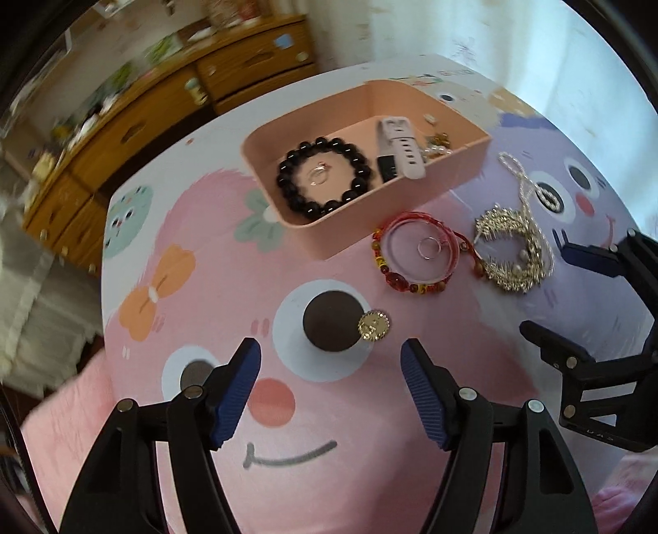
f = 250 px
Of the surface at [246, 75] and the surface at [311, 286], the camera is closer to the surface at [311, 286].
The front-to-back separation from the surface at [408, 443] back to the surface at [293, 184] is 2.7 inches.
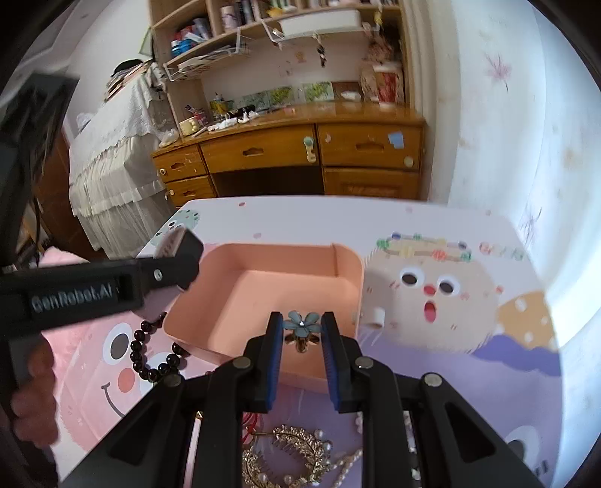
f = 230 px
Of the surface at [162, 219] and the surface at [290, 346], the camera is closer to the surface at [290, 346].
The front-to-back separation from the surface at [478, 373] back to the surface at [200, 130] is 30.1 inches.
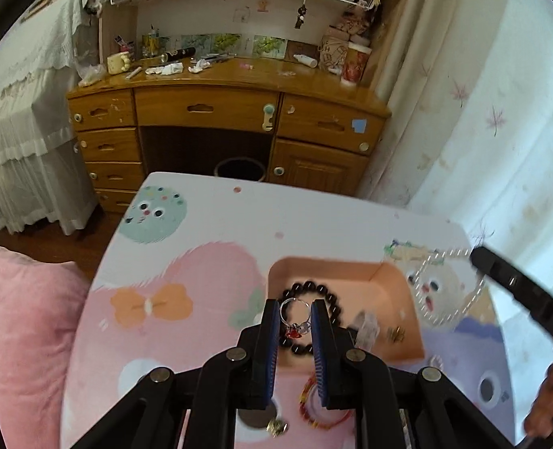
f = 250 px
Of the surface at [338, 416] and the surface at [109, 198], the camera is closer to the surface at [338, 416].
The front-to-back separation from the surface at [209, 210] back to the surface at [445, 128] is 2.8 inches.
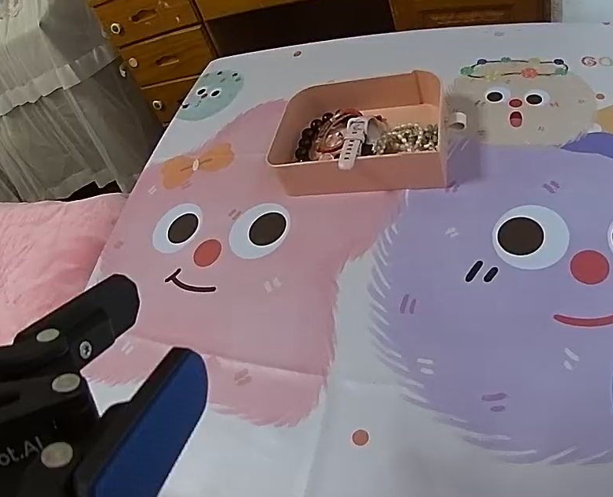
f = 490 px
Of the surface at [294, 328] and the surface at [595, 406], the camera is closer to the surface at [595, 406].
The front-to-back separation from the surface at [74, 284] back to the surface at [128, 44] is 19.2 inches.
